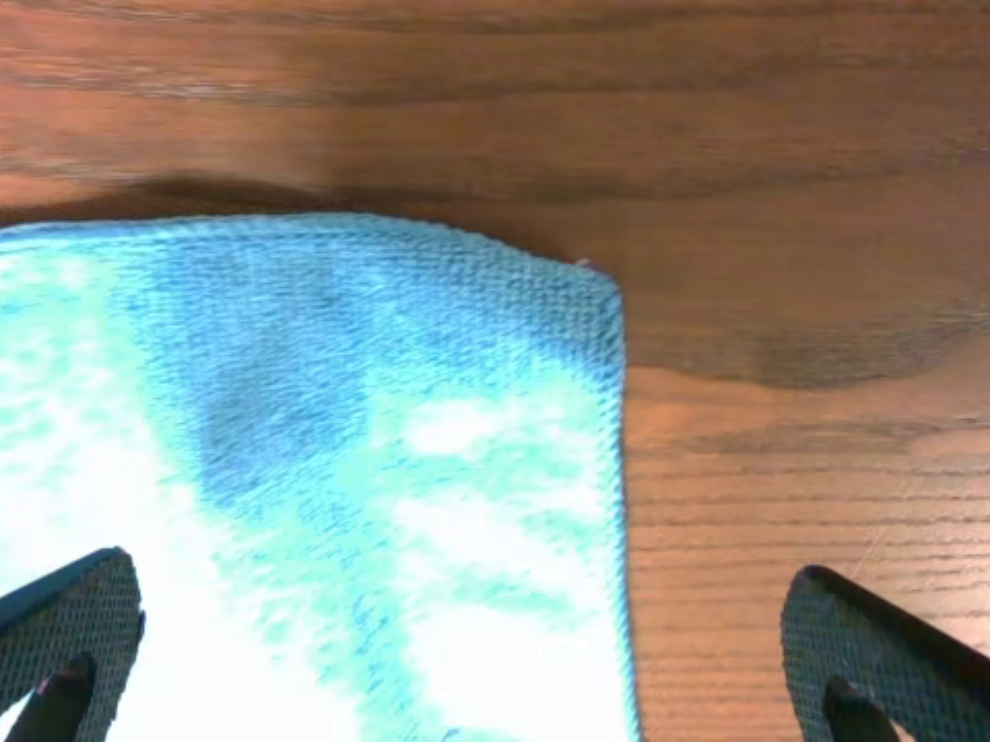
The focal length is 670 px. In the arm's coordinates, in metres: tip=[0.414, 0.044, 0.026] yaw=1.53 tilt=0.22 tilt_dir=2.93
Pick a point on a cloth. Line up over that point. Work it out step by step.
Cloth: at (287, 402)
Spot straight below the gripper: (451, 513)
Gap right in the picture: about -0.030 m
Gap up in the picture: about 0.022 m
Picture right, in the arm's axes = (cos(yaw), sin(yaw)) = (cos(1.53), sin(1.53)) = (0.041, 0.999)
Picture up, in the arm's axes = (-sin(yaw), cos(yaw)) = (-0.999, 0.041)
Move = gap right * picture right + gap up * picture up = -0.030 * (0.041, 0.999) + 0.022 * (-0.999, 0.041) = (-0.023, -0.029) m
Goal = tip + move = (0.414, 0.044) + (-0.023, -0.029) = (0.391, 0.015) m
Length of the move = sqrt((-0.023)^2 + (-0.029)^2) = 0.037 m
Lined up before the move (within 0.02 m)? 0.037 >= 0.02, so no
